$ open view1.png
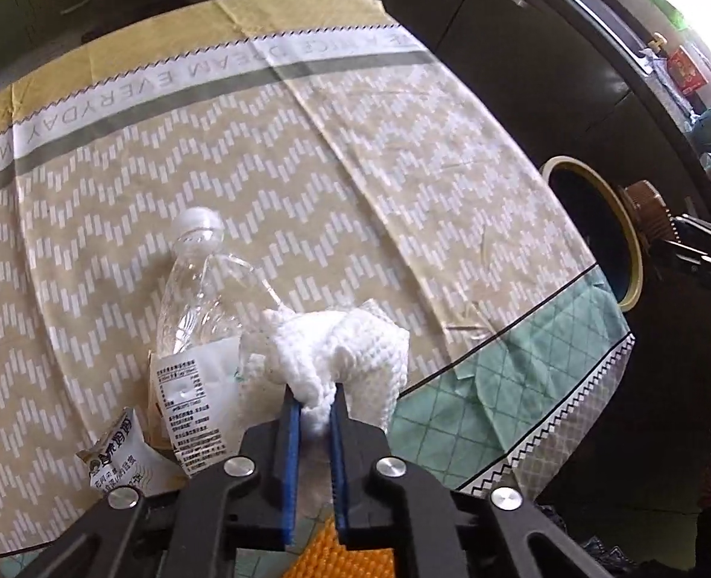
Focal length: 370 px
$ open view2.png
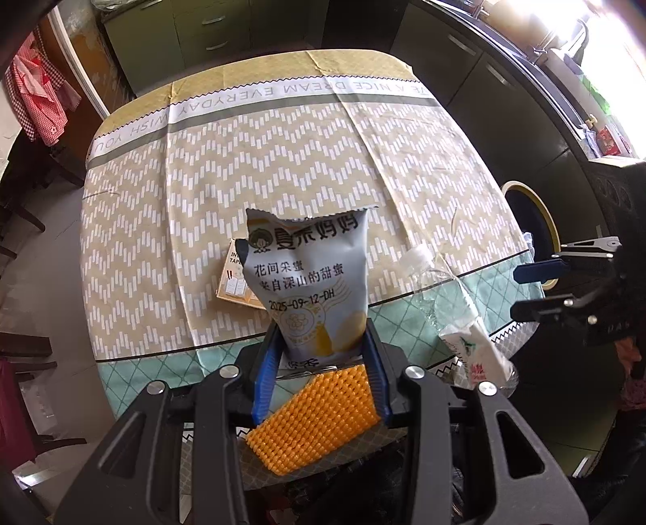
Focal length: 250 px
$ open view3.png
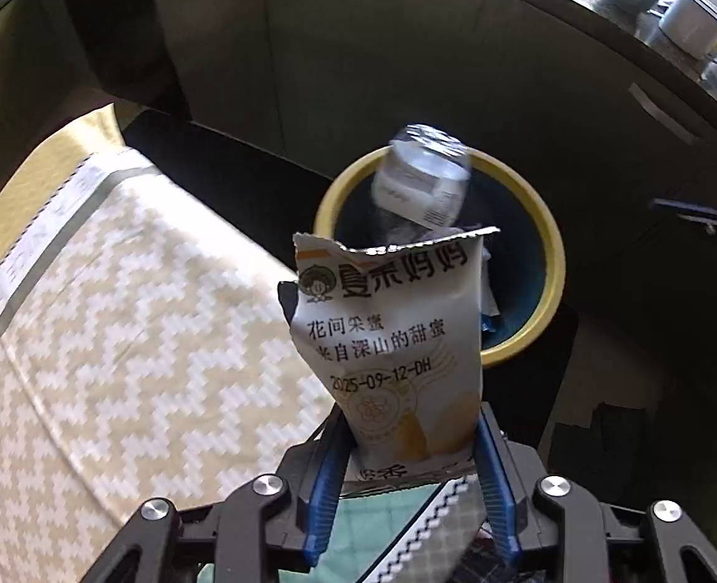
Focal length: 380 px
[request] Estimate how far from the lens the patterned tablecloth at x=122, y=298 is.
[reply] 252 millimeters.
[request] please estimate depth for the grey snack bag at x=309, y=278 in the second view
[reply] 86 millimeters.
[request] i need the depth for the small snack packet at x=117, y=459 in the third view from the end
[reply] 147 millimeters.
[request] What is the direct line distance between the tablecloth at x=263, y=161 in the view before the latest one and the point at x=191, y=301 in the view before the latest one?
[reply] 168 millimeters.
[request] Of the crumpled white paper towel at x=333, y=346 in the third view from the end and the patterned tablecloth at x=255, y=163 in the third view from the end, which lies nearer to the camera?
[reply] The crumpled white paper towel.
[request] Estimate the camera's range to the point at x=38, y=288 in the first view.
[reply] 180 millimeters.
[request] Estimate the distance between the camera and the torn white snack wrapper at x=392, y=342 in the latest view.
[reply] 85 millimeters.
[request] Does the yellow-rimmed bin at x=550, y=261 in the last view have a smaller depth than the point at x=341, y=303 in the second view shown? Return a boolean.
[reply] False
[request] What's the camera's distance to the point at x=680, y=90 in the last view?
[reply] 320 millimeters.
